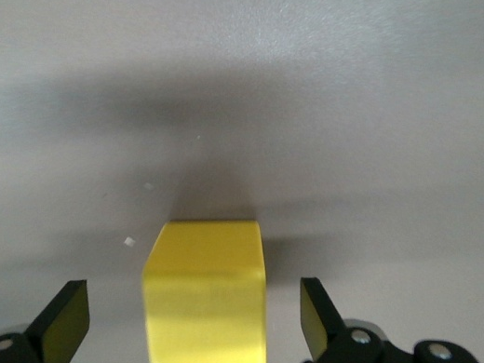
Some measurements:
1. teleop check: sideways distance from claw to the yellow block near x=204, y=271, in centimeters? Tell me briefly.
Looks like 0.5 centimetres to the right.
